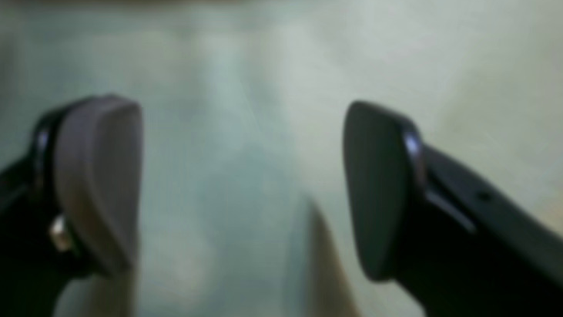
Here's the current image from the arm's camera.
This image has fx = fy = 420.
The distance between the camera and the spot at pixel (x=432, y=53) comes out to 160 millimetres.
Between the spot at pixel (x=390, y=127) and the spot at pixel (x=252, y=193), the nearer to the camera turns out to be the spot at pixel (x=390, y=127).
The camera sees the spot at pixel (x=83, y=42) at a depth of 165 millimetres.
